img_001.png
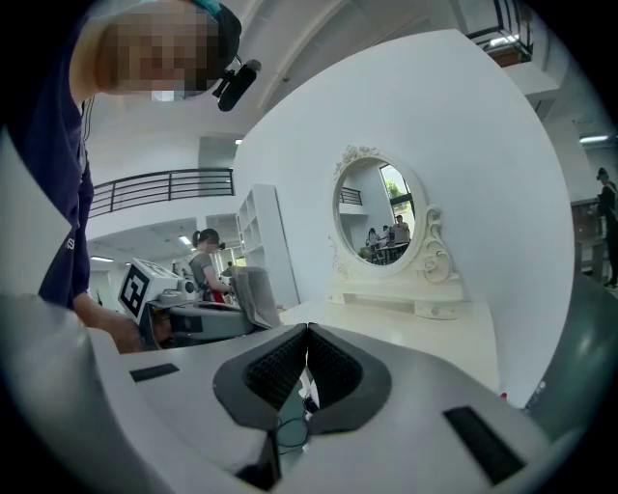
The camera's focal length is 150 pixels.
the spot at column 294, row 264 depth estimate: 1.44 m
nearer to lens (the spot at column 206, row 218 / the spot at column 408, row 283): The spot at column 408, row 283
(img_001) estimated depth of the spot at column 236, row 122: 3.27 m
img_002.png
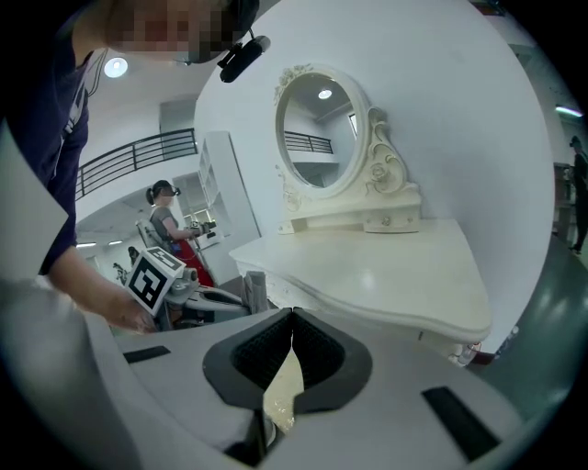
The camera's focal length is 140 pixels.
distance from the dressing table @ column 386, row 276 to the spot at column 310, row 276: 0.15 m
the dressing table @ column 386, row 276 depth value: 0.21 m
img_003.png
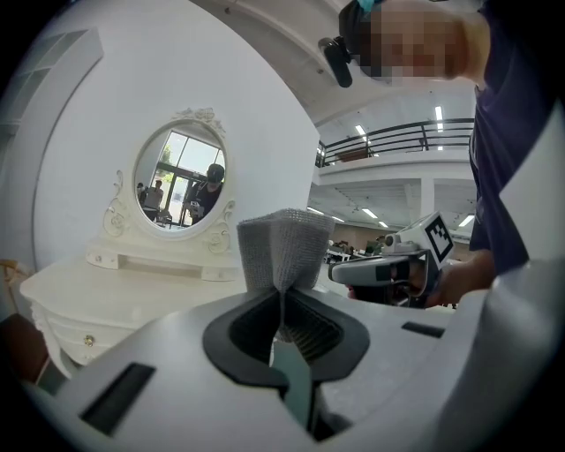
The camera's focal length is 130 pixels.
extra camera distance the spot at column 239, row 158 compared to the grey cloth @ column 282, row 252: 0.59 m
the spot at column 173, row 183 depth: 0.53 m
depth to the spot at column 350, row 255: 5.67 m
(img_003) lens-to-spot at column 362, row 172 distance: 2.38 m
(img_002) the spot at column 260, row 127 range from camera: 0.81 m
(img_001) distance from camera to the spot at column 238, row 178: 2.72 m
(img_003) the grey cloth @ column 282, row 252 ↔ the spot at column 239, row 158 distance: 0.75 m
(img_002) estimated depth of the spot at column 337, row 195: 0.58 m
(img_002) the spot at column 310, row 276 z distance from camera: 0.29 m
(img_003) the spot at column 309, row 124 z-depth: 1.02 m
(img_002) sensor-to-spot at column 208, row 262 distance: 1.17 m
